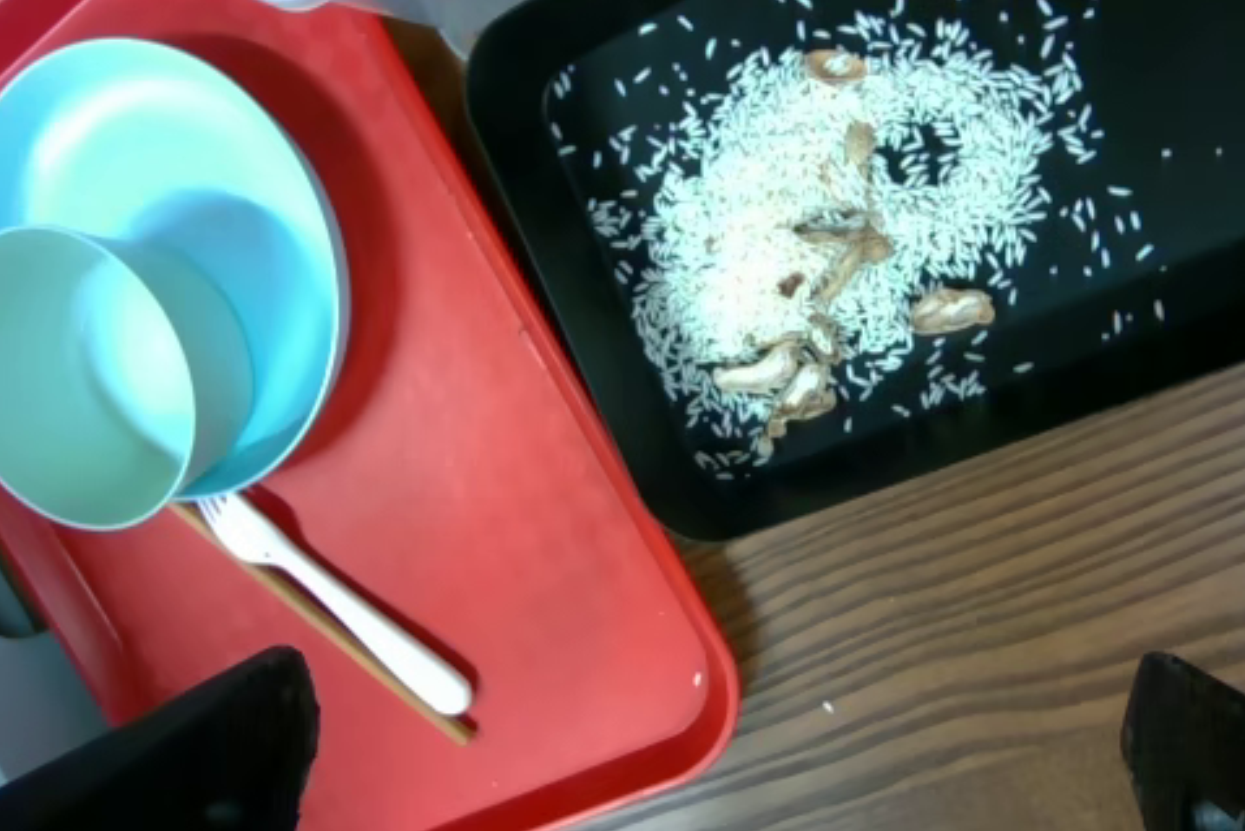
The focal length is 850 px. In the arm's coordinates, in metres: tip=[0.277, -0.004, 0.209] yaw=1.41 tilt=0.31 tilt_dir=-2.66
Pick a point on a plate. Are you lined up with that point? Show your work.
Plate: pixel (128, 149)
Spot straight below the gripper: (837, 373)
Error right in the picture ≈ -0.293 m
Error up in the picture ≈ 0.083 m
Picture right, in the arm's axes = (cos(yaw), sin(yaw)) = (cos(1.41), sin(1.41)) = (0.160, 0.987)
Picture up, in the arm's axes = (-sin(yaw), cos(yaw)) = (-0.987, 0.160)
Move = error right * picture right + error up * picture up = -0.293 * (0.160, 0.987) + 0.083 * (-0.987, 0.160) = (-0.129, -0.276) m
Goal = tip + move = (0.277, -0.004) + (-0.129, -0.276) = (0.148, -0.280) m
Length of the move = sqrt((-0.129)^2 + (-0.276)^2) = 0.305 m
Lined up (within 0.02 m)? 0.305 >= 0.02, so no
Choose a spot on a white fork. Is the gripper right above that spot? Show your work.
White fork: pixel (243, 527)
Spot straight below the gripper: (837, 373)
Error right in the picture ≈ -0.254 m
Error up in the picture ≈ -0.077 m
Picture right, in the arm's axes = (cos(yaw), sin(yaw)) = (cos(1.41), sin(1.41)) = (0.160, 0.987)
Picture up, in the arm's axes = (-sin(yaw), cos(yaw)) = (-0.987, 0.160)
Move = error right * picture right + error up * picture up = -0.254 * (0.160, 0.987) + (-0.077) * (-0.987, 0.160) = (0.035, -0.263) m
Goal = tip + move = (0.277, -0.004) + (0.035, -0.263) = (0.312, -0.267) m
Length of the move = sqrt(0.035^2 + (-0.263)^2) = 0.265 m
Lined up (within 0.02 m)? 0.265 >= 0.02, so no
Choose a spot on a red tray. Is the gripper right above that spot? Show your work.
Red tray: pixel (451, 488)
Spot straight below the gripper: (837, 373)
Error right in the picture ≈ -0.157 m
Error up in the picture ≈ -0.055 m
Picture right, in the arm's axes = (cos(yaw), sin(yaw)) = (cos(1.41), sin(1.41)) = (0.160, 0.987)
Picture up, in the arm's axes = (-sin(yaw), cos(yaw)) = (-0.987, 0.160)
Move = error right * picture right + error up * picture up = -0.157 * (0.160, 0.987) + (-0.055) * (-0.987, 0.160) = (0.029, -0.164) m
Goal = tip + move = (0.277, -0.004) + (0.029, -0.164) = (0.306, -0.168) m
Length of the move = sqrt(0.029^2 + (-0.164)^2) = 0.167 m
Lined up (within 0.02 m)? 0.167 >= 0.02, so no
